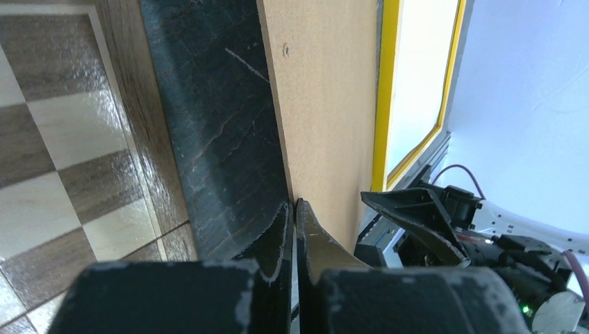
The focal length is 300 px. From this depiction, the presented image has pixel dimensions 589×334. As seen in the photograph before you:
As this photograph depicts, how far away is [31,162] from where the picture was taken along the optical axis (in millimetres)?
121

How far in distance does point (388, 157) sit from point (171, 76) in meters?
0.382

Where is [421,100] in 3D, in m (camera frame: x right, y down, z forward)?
(0.235, -0.131, 0.580)

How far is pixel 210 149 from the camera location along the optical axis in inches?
8.75

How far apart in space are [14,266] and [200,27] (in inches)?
6.11

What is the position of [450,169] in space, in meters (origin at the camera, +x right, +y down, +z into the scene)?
(0.493, 0.003, 0.981)

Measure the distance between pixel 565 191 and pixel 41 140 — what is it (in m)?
1.082

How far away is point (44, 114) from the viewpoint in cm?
12.0

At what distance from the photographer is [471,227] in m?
0.633

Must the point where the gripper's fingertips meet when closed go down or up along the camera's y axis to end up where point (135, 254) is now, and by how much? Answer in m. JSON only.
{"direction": "down", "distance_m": 0.030}

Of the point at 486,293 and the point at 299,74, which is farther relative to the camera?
the point at 299,74

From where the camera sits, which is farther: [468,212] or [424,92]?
[468,212]

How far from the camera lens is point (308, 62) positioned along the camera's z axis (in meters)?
0.156

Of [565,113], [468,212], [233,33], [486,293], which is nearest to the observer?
[486,293]

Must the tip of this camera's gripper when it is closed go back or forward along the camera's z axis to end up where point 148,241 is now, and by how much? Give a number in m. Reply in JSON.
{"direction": "forward", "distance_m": 0.025}

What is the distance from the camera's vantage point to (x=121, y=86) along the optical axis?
0.140 metres

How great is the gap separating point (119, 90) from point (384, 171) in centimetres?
40.9

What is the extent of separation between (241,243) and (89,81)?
0.189 metres

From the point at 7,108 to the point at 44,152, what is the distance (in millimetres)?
20

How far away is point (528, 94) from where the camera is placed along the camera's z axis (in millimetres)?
763

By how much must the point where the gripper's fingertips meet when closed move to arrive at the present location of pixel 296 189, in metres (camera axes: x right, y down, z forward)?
(0.001, -0.008, 0.002)

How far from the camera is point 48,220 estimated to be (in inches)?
5.17

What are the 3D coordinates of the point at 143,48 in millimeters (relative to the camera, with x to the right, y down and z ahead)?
(-75, -58, 143)

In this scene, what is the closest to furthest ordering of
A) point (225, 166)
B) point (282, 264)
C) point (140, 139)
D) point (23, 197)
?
point (282, 264) < point (23, 197) < point (140, 139) < point (225, 166)

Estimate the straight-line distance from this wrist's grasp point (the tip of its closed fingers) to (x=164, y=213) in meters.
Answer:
0.083

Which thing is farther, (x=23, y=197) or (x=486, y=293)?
(x=23, y=197)

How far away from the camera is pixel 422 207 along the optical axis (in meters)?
0.336
